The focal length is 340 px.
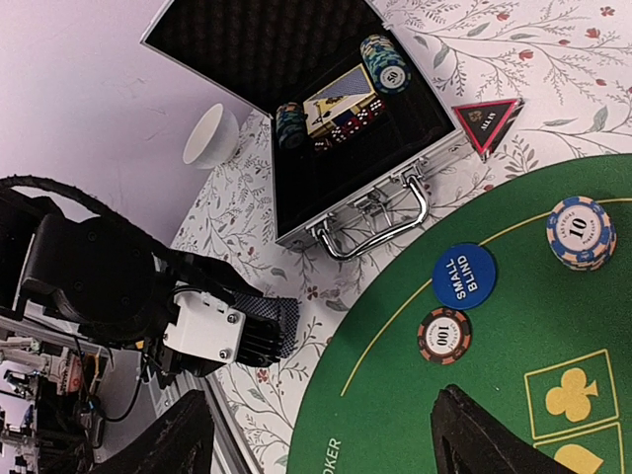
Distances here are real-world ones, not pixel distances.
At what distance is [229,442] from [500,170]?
0.381 m

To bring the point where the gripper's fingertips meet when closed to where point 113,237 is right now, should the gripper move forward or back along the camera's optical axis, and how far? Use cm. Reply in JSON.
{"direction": "forward", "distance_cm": 6.1}

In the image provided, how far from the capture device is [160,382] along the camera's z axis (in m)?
0.449

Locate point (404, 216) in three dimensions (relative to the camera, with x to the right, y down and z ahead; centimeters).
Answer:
(7.4, -1.6, 28.1)

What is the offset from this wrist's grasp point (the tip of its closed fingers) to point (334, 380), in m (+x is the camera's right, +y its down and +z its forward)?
(0.013, 0.069, 0.170)

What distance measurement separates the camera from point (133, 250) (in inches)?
6.38

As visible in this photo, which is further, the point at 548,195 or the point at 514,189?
the point at 514,189

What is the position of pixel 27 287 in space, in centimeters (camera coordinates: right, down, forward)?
(-16.4, 3.0, 13.9)

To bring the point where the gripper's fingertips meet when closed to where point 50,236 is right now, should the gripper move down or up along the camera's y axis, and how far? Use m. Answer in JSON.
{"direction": "up", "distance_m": 0.052}

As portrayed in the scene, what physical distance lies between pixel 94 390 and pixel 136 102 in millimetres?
704

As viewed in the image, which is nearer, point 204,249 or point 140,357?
point 204,249

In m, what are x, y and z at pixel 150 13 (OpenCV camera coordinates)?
(-0.293, -0.389, 0.452)

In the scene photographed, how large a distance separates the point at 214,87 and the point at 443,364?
0.597 meters

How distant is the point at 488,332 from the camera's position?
197mm

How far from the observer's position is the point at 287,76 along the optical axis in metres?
0.403

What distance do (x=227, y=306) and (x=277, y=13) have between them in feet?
1.031

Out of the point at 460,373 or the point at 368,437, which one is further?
the point at 368,437

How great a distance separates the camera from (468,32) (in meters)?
0.298

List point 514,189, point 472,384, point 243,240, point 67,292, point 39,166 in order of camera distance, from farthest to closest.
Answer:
point 39,166 > point 243,240 > point 514,189 > point 472,384 > point 67,292

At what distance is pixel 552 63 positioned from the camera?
0.720 feet

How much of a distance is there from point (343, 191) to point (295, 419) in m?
0.209

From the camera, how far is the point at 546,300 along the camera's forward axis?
0.579 ft

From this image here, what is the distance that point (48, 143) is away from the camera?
462mm

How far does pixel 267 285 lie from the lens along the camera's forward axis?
0.370 meters

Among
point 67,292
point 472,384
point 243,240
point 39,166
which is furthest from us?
point 39,166

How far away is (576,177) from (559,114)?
0.195 feet

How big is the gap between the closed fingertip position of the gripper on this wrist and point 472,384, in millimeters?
146
